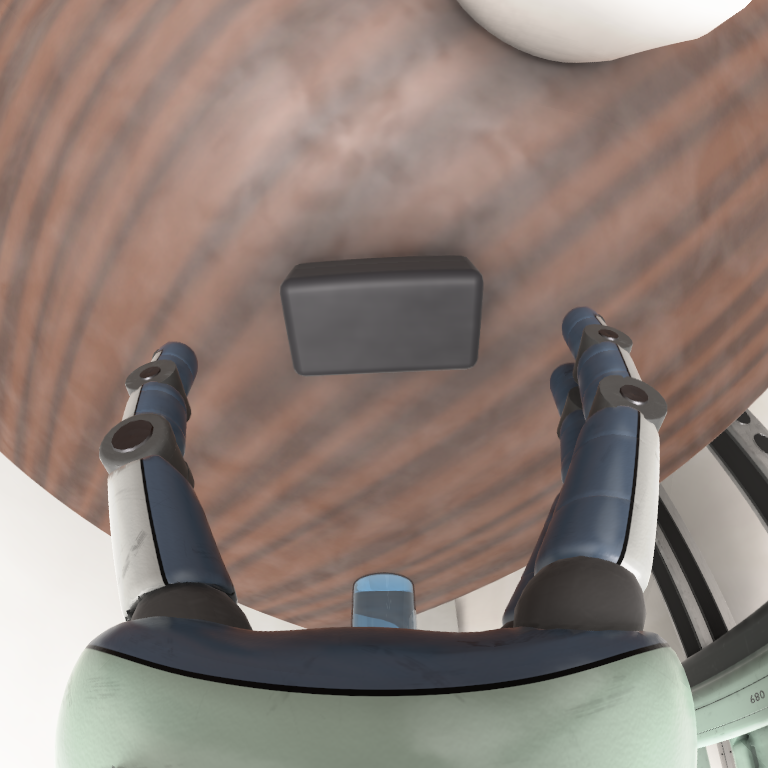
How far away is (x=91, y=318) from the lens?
0.622ft

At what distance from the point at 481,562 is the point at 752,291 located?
0.348 metres

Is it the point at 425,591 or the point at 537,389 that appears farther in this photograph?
the point at 425,591

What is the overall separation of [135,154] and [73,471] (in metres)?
0.303

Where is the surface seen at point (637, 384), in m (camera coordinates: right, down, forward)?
(0.059, 0.000, 0.074)

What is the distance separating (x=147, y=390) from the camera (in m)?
0.093

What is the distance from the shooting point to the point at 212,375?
215 mm

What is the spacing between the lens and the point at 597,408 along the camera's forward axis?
73 millimetres

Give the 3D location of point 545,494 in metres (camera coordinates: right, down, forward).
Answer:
(0.134, 0.092, 0.282)

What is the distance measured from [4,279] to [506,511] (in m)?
0.444

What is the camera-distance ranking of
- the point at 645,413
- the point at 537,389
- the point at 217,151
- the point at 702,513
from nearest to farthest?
the point at 645,413 < the point at 217,151 < the point at 537,389 < the point at 702,513

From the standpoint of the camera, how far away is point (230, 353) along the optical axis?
20.7 centimetres

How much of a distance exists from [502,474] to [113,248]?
302 millimetres

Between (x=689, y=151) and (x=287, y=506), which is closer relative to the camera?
(x=689, y=151)

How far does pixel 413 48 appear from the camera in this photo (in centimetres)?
12.1

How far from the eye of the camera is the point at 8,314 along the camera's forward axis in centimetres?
18.1

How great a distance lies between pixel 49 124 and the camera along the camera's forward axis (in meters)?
0.117

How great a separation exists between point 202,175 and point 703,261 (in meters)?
0.299

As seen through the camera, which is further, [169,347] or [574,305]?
[574,305]

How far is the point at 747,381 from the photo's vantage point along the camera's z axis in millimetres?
223

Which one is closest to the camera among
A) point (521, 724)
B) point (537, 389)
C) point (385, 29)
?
point (521, 724)

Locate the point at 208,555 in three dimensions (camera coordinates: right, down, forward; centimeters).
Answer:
(-3.1, 3.0, 5.7)

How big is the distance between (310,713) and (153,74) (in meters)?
0.233
